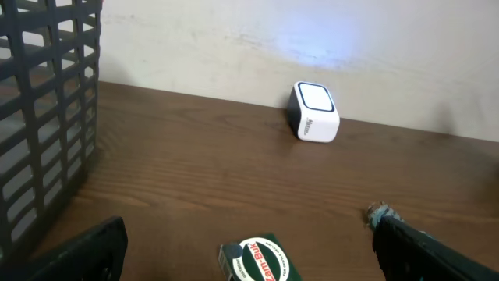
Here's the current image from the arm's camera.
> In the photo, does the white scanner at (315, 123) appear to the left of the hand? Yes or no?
No.
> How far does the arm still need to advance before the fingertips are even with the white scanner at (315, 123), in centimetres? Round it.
39 cm.
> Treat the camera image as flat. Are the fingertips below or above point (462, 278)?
Above.
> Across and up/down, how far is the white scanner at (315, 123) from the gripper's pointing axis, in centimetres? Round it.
13 cm to the right, 12 cm down.
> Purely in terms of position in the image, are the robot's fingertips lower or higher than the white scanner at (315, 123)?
Lower.
